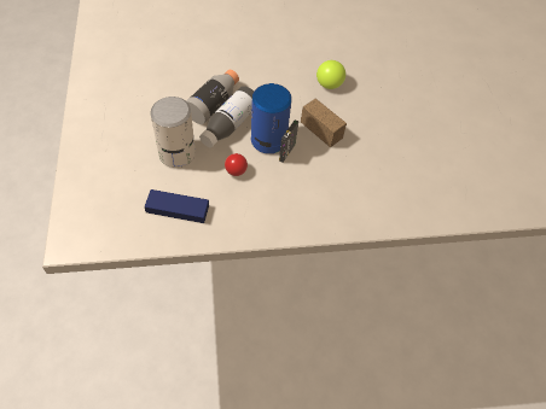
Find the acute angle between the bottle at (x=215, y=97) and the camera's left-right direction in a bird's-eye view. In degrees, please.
Roughly 55°
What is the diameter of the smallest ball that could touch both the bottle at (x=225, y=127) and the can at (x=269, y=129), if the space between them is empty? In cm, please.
Roughly 2.3 cm
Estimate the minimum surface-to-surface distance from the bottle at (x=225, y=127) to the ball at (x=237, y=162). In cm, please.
Roughly 3.7 cm
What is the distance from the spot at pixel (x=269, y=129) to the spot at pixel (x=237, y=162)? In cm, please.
Roughly 7.8 cm
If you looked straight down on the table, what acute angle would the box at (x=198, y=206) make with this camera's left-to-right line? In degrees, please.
Roughly 10°
